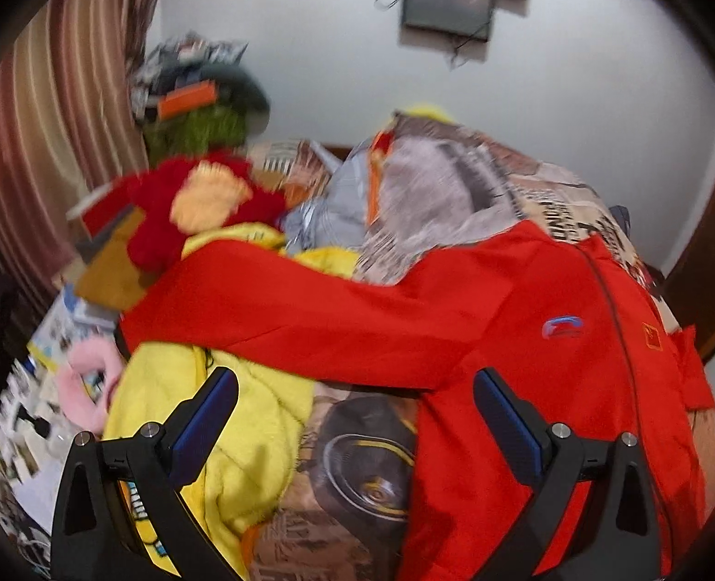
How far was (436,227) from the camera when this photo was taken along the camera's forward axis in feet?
1.554

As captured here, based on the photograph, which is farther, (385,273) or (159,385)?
(385,273)

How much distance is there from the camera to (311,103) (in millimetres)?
1222

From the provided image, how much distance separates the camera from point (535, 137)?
41.75 inches

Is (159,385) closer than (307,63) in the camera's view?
Yes

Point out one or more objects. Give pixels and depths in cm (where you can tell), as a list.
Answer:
- striped curtain (55, 109)
- yellow garment (251, 438): 17.5 cm

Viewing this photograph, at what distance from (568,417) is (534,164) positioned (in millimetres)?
643

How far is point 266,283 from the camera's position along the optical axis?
0.278 m

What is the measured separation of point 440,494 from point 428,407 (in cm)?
8.2

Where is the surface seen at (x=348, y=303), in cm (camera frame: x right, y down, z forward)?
(-0.9, 1.4, 30.3)

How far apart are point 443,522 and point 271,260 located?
0.308 meters

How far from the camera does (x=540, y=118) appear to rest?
0.981 metres

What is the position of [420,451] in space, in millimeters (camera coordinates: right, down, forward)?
(52, 132, 200)

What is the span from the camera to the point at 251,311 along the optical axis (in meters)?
0.250

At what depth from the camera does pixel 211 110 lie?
99.3cm

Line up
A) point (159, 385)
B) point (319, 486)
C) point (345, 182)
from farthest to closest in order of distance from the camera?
point (345, 182) > point (159, 385) > point (319, 486)

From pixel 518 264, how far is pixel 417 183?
0.222 metres

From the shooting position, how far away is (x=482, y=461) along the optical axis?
0.192 metres
